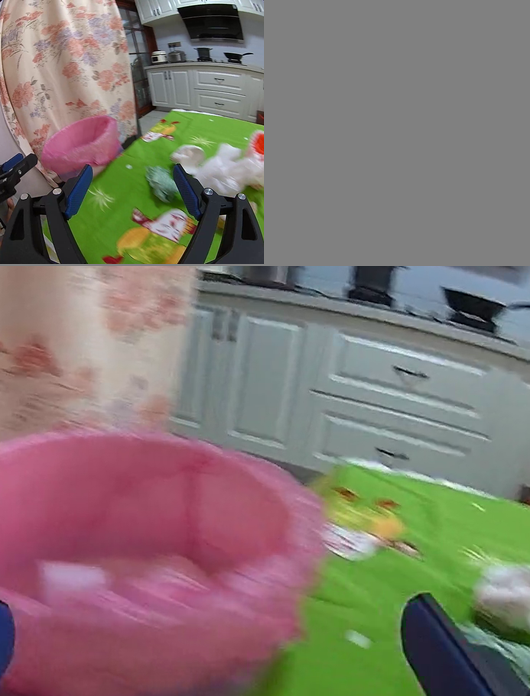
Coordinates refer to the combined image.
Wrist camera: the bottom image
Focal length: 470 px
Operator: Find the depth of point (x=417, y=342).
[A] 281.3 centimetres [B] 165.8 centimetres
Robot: B
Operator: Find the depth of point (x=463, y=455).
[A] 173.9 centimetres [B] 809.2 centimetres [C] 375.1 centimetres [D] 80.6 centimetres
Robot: A
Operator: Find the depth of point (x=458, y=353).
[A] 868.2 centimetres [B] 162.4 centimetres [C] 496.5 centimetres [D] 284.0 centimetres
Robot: B
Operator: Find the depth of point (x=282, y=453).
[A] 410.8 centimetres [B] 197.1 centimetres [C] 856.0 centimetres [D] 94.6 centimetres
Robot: B
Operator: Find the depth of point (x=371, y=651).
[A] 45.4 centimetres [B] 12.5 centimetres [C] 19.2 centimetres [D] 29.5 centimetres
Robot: D
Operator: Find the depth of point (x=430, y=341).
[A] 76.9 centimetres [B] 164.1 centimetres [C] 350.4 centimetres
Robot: B
